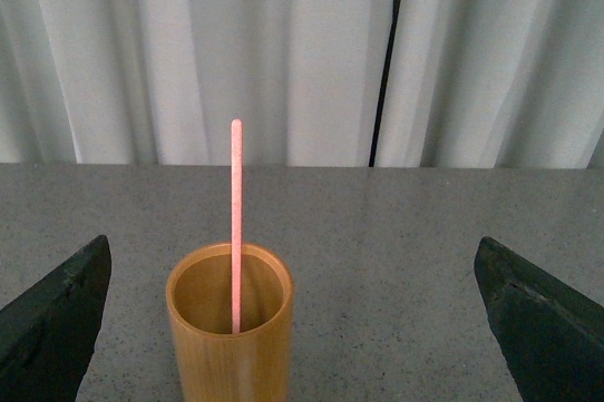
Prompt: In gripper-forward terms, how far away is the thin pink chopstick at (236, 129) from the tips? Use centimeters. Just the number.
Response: 18.8

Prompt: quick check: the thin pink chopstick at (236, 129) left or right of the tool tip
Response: left

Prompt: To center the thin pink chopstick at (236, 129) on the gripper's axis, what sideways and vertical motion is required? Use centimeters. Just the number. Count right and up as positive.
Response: (-1.6, -6.8)

